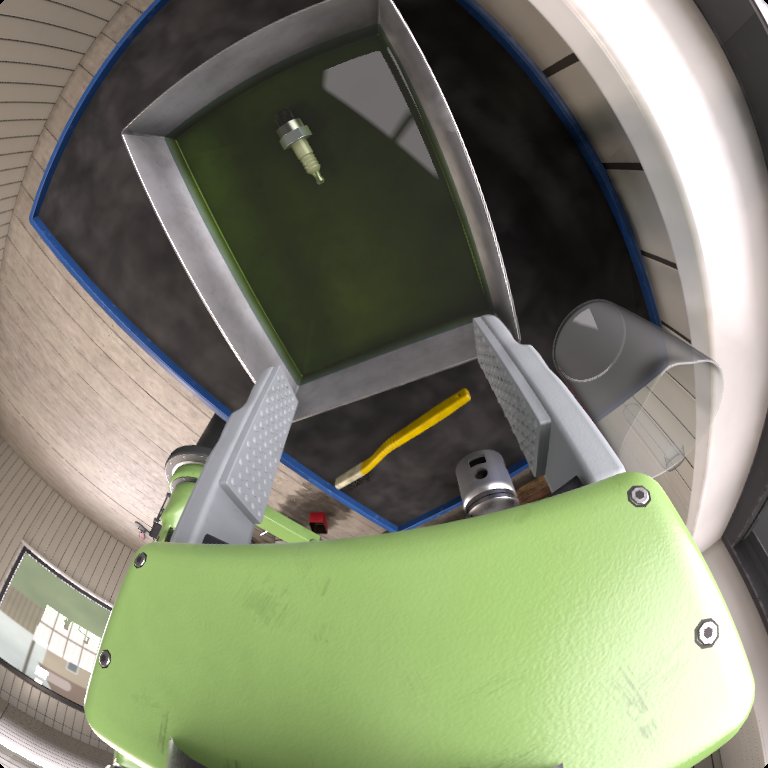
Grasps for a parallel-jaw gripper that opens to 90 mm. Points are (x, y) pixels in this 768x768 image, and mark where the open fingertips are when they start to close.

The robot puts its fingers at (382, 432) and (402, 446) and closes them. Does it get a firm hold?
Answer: Yes

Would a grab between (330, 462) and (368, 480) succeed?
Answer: No

